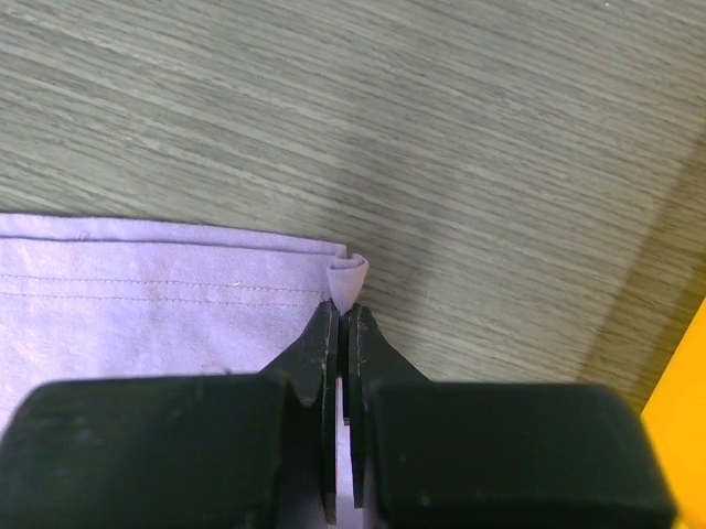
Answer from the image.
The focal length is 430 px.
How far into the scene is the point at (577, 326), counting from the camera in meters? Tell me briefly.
It's 0.157 m away.
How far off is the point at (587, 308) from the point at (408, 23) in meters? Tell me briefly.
My estimate is 0.116 m.
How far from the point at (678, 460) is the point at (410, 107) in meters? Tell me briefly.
Straight line: 0.140 m.
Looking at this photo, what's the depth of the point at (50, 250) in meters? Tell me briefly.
The camera is 0.149 m from the point at (50, 250).
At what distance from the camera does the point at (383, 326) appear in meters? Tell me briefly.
I'd say 0.156 m.
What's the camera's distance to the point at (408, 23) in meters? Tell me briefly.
It's about 0.138 m away.
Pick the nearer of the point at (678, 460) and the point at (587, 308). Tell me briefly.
The point at (678, 460) is the nearer one.
